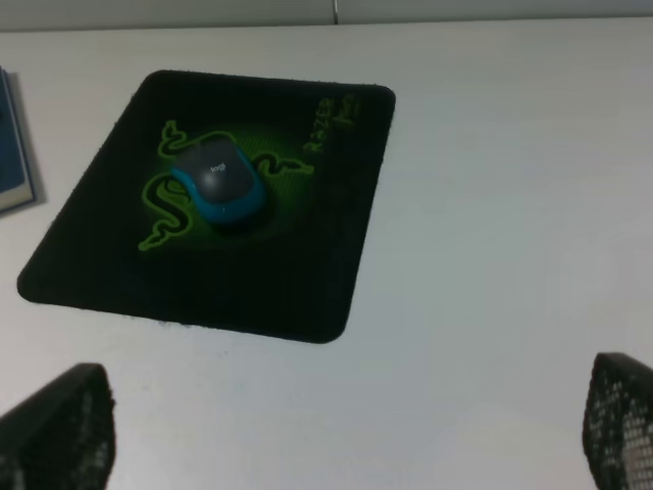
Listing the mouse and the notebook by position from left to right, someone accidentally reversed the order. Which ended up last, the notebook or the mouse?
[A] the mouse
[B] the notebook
B
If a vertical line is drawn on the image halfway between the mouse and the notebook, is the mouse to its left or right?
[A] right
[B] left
A
